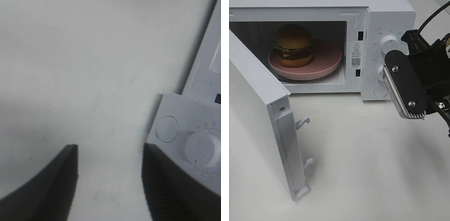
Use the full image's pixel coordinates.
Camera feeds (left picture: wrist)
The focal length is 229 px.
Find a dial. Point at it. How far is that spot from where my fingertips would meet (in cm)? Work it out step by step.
Where the fingertips would meet: pixel (110, 161), depth: about 12.0 cm
Dial: pixel (205, 149), depth: about 24.2 cm
Forward = object depth - fingertip depth = 24.2 - 12.0 = 12.2 cm
Right of the fingertips: about 9.9 cm
Down from the fingertips: about 1.8 cm
Distance = sqrt(forward^2 + right^2 + down^2) = sqrt(12.2^2 + 9.9^2 + 1.8^2) = 15.8 cm
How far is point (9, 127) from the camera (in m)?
0.250
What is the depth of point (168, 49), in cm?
33.1
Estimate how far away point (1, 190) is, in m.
0.263
